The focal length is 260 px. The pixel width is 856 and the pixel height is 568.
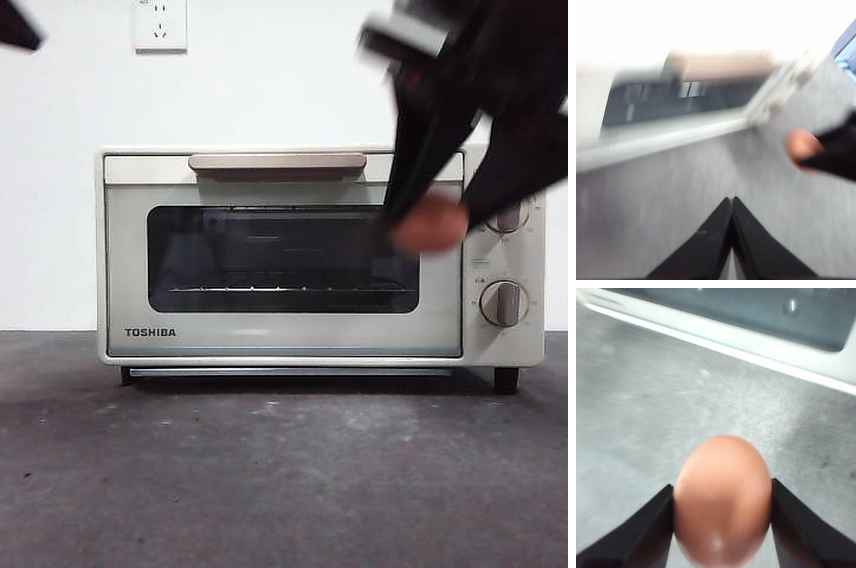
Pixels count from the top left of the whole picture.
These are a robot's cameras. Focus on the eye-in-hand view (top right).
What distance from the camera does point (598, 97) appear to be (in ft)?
0.804

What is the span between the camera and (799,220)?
0.445m

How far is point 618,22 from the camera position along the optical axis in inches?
7.70

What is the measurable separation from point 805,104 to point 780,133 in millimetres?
174

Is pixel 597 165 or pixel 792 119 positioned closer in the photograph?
pixel 597 165

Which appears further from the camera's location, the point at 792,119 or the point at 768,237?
the point at 792,119

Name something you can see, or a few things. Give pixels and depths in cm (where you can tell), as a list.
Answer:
- oven (657, 134): 36.1 cm
- egg (801, 150)

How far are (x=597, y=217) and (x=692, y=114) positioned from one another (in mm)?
170

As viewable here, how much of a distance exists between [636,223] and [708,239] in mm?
271

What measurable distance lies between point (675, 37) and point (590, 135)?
0.462 feet

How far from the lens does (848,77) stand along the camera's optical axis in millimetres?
928

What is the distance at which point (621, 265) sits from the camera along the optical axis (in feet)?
0.972

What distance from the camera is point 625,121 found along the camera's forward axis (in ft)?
0.987

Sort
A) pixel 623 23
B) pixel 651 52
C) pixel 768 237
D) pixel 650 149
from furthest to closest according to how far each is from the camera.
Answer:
pixel 650 149 → pixel 651 52 → pixel 623 23 → pixel 768 237

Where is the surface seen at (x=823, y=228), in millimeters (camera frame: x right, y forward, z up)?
(189, 457, -157)

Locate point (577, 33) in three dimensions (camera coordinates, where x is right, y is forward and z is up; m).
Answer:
(-0.093, 0.184, 0.072)

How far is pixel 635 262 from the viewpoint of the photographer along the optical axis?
30.4cm

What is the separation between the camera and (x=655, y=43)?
0.734 ft
